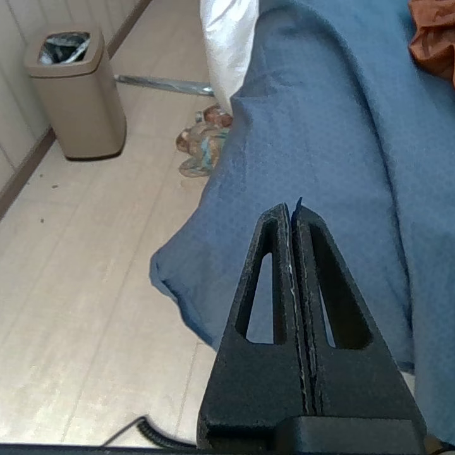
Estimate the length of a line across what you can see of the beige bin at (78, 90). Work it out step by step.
Real size: about 20.1 cm
Edges: (42, 101), (114, 81)
Apparent size = sqrt((114 - 42)^2 + (101 - 81)^2) = 75 px
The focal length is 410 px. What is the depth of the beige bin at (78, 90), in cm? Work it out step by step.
Distance from the camera = focal length * real size / apparent size = 410 * 20.1 / 75 = 109.9 cm
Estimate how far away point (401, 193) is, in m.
0.327
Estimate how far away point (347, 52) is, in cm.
40.1
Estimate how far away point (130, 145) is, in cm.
133.5
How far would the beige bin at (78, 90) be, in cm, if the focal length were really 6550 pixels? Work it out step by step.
Distance from the camera = focal length * real size / apparent size = 6550 * 20.1 / 75 = 1755.4 cm
